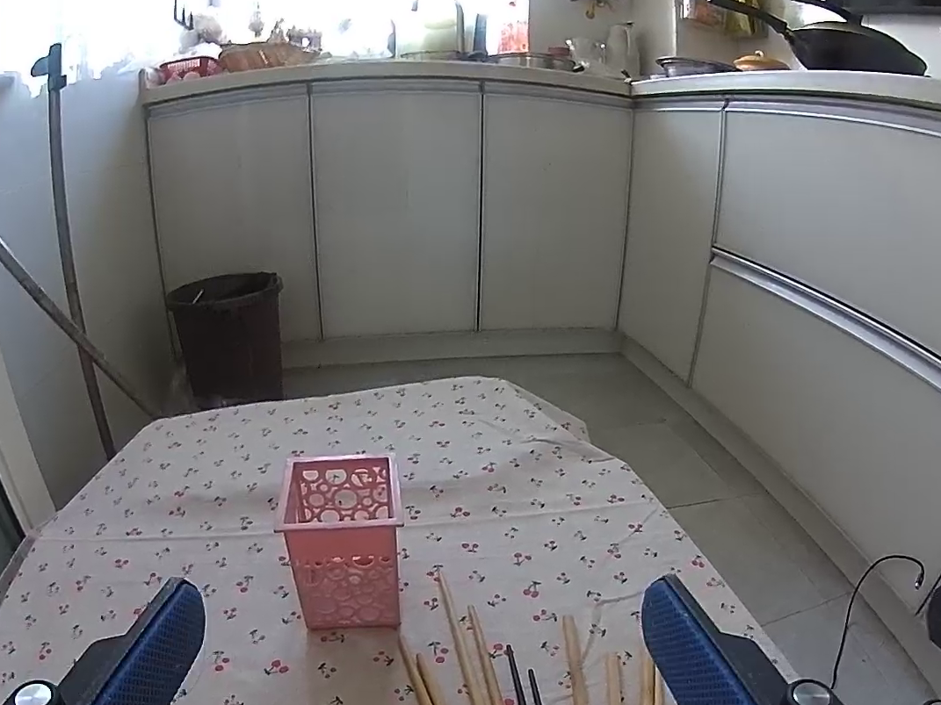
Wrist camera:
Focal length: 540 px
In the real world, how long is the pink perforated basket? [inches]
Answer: It's 4.7 inches long.
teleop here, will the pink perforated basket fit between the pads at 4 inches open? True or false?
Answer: true
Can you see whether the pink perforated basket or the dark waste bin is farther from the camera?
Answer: It would be the dark waste bin.
